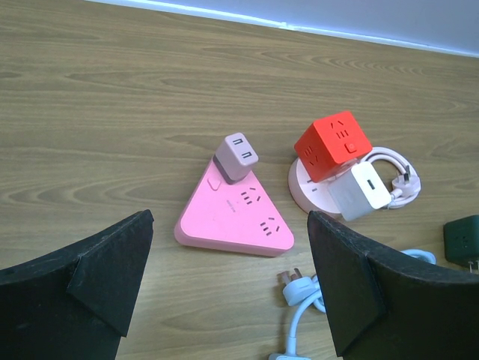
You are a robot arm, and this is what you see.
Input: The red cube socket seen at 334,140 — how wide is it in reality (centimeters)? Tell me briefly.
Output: Just about 8.0cm.
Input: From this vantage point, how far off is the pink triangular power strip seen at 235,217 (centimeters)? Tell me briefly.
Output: It's 32.4cm away.
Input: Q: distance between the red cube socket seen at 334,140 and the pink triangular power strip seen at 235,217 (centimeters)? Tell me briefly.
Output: That's roughly 14.4cm.
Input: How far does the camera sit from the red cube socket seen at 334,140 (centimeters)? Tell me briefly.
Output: Roughly 33.7cm from the viewpoint.
